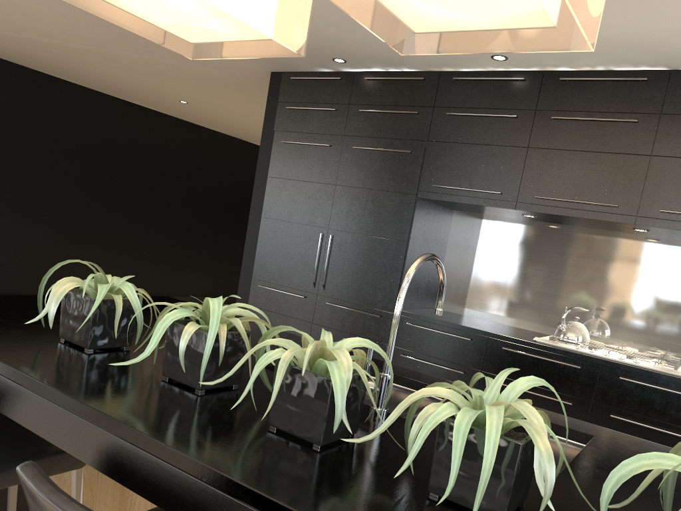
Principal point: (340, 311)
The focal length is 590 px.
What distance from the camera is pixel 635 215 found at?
11.3ft

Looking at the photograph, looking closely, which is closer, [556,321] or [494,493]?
[494,493]

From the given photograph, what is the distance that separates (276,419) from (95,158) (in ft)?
23.9

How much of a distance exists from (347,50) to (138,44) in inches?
76.2

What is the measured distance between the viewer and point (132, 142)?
790cm

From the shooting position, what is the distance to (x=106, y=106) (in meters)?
7.48

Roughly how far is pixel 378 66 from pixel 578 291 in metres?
2.19

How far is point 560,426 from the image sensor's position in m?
1.69

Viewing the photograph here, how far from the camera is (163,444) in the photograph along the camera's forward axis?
3.51 ft

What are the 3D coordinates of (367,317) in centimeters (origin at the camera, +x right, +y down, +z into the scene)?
(20, 4, 443)

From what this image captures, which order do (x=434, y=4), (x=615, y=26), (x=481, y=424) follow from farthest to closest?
(x=615, y=26)
(x=434, y=4)
(x=481, y=424)

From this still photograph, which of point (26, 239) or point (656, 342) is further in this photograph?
point (26, 239)

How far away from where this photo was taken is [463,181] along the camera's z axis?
400cm

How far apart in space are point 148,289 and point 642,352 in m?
6.80

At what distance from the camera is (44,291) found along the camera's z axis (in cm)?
733

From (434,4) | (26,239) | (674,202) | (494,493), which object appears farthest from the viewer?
(26,239)

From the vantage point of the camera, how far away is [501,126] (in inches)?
152

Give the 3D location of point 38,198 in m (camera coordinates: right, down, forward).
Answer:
(-3.61, -1.35, 7.02)

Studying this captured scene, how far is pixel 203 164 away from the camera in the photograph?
8985mm

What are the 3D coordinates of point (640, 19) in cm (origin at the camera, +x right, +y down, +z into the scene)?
(142, -138, 278)

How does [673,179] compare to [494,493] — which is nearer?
[494,493]

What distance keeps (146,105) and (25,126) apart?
1.63 metres

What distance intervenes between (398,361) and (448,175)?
1.36m
